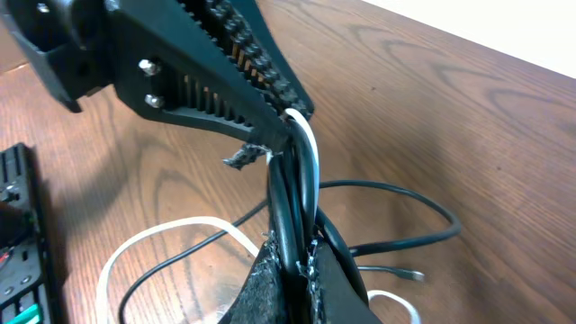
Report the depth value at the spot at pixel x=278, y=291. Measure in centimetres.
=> 7 centimetres
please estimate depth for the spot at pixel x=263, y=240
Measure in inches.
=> 14 inches
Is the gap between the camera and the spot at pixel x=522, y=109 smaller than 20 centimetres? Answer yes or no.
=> no
